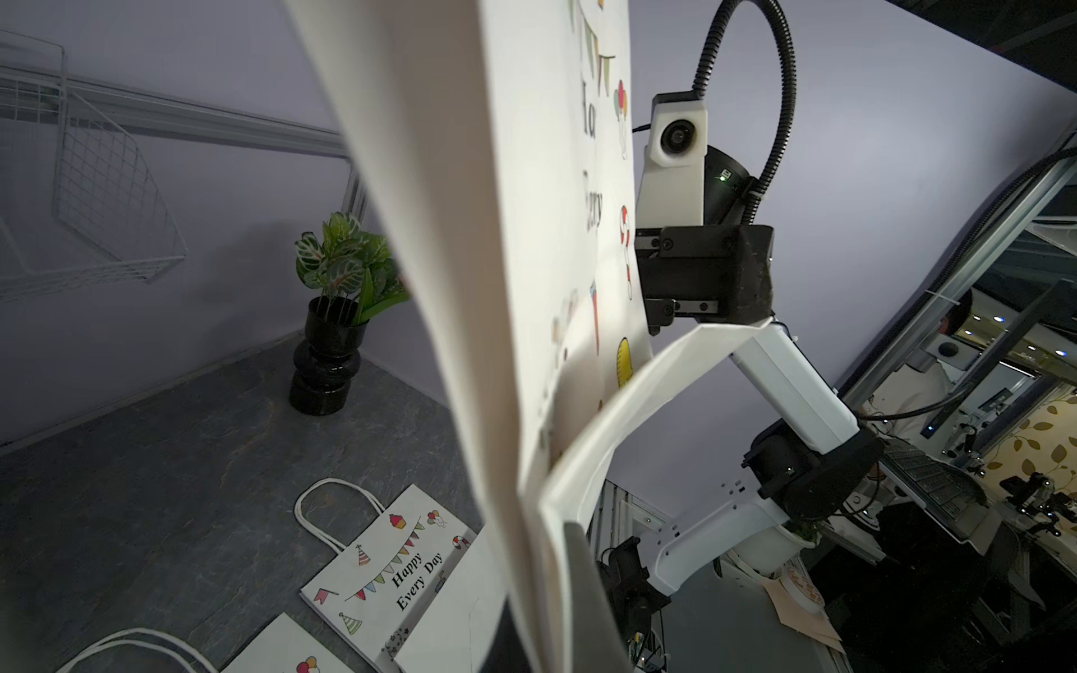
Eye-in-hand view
Query: xyz of the plant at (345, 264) relative to the camera, in cm, axes x right, y down, z forward.
Result: (-31.4, -10.0, 60.2)
Query: Roughly where is the black vase relative to the camera, in cm? Use x right, y down, z forward for the axes and give x, y, z.
Result: (-35.6, 3.4, 62.3)
